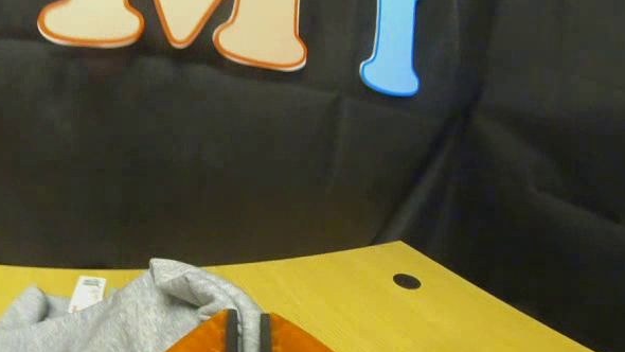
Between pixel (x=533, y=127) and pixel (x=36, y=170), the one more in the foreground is pixel (x=36, y=170).
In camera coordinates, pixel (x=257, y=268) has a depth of 496 millimetres.
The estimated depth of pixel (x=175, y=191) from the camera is 403 millimetres.
